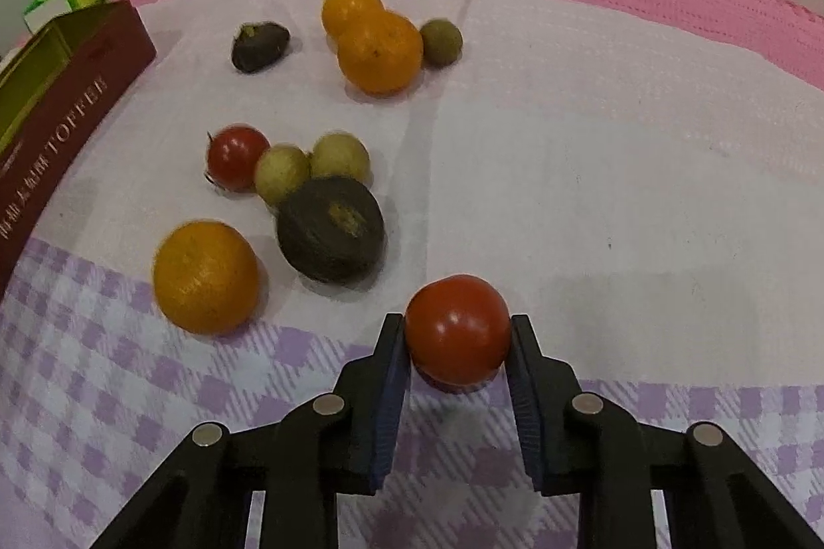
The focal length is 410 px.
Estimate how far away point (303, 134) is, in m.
0.18
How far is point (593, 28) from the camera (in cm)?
23.0
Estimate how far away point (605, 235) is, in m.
0.15
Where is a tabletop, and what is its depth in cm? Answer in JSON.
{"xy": [658, 170], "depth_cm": 17.3}
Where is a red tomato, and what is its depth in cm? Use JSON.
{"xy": [457, 328], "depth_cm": 10.5}
